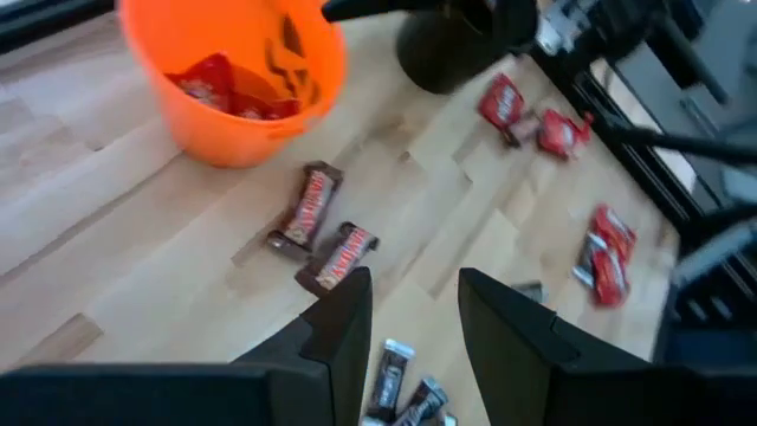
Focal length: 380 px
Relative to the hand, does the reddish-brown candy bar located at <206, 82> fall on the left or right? Left
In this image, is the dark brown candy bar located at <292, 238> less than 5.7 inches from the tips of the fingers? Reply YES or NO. NO
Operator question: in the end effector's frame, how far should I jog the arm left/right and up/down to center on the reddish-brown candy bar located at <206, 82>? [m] Left: 0.168 meters and up: 0.052 meters
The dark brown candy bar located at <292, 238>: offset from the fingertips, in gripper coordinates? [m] Left: 0.088 meters, down: 0.076 meters and forward: 0.210 meters
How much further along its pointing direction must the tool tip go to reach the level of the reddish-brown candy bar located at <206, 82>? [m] 0.265 meters
